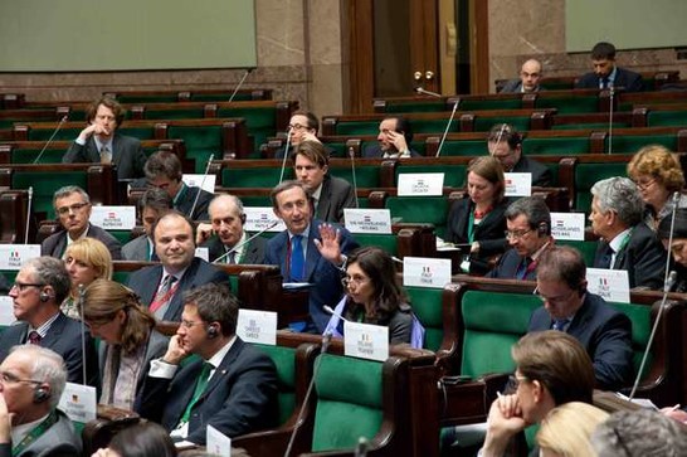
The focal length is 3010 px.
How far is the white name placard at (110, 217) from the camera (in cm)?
1314.8
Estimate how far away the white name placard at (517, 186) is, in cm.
1281.5
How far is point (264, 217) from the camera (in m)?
12.622
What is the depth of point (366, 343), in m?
8.229
